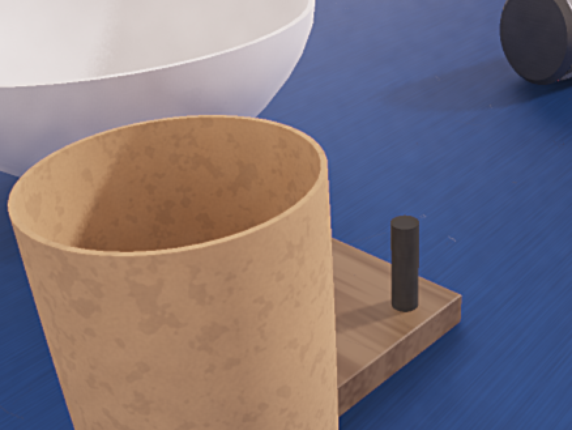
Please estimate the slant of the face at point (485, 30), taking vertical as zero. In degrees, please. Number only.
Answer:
90
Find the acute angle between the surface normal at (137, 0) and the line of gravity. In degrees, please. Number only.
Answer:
67
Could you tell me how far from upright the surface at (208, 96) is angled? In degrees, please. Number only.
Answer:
23
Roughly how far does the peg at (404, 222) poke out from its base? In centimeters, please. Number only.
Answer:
3.4
